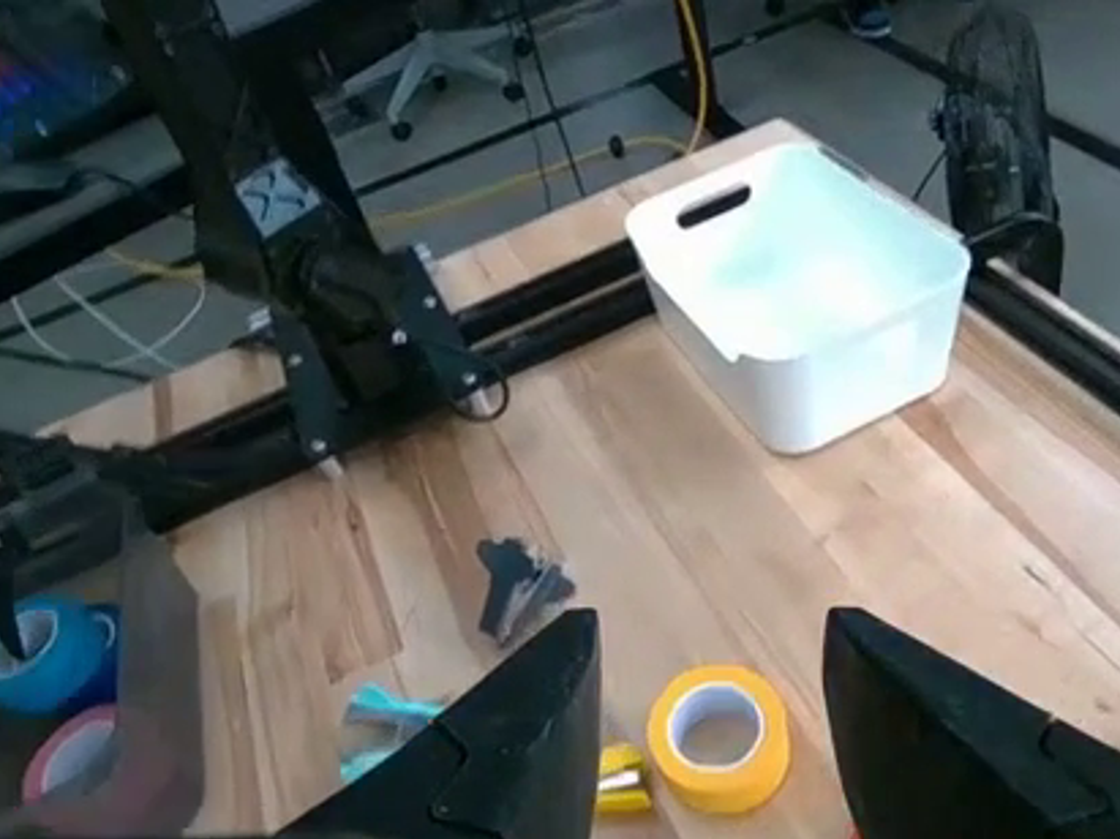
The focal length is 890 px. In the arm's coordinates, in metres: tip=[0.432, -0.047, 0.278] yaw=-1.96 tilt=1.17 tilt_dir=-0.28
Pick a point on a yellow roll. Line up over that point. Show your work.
Yellow roll: at (718, 739)
Where the gripper would land: below the picture
Gap right in the picture ≈ -0.043 m
Gap up in the picture ≈ 0.140 m
Picture right, in the arm's axes = (cos(yaw), sin(yaw)) = (cos(-1.96), sin(-1.96)) = (-0.379, -0.925)
Picture up, in the arm's axes = (-sin(yaw), cos(yaw)) = (0.925, -0.379)
Move = gap right × picture right + gap up × picture up = -0.043 × (-0.379, -0.925) + 0.140 × (0.925, -0.379) = (0.146, -0.013) m
Target = tip + move = (0.432, -0.047) + (0.146, -0.013) = (0.578, -0.060) m
Length of the move = √(0.146² + (-0.013)²) = 0.147 m
Lined up already (within 0.02 m)? 0.147 ≥ 0.02, so no
